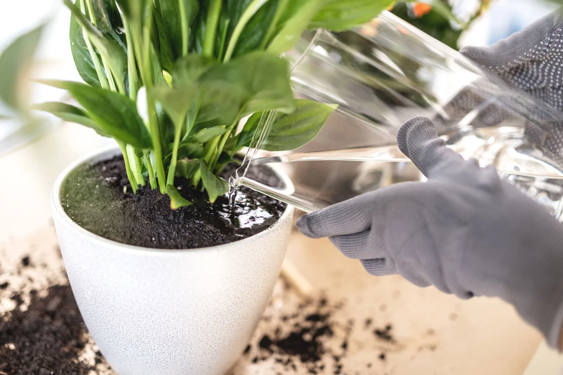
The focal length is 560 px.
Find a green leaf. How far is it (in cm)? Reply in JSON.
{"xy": [109, 112], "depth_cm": 34.3}
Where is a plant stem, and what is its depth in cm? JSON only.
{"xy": [151, 102], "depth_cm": 34.1}
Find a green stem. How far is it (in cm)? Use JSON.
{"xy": [131, 63], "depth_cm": 37.3}
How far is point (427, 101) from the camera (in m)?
0.515
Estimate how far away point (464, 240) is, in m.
0.349
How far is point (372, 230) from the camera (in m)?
0.387
